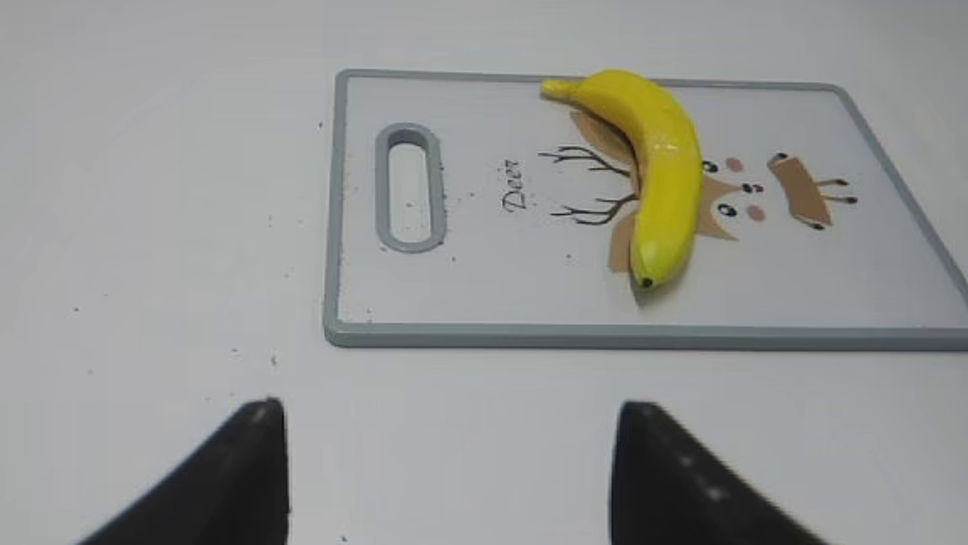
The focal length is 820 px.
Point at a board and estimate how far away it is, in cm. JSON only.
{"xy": [901, 283], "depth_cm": 46.9}
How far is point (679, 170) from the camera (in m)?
0.47
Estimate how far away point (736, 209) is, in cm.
49.6
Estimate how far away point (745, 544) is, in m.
0.08
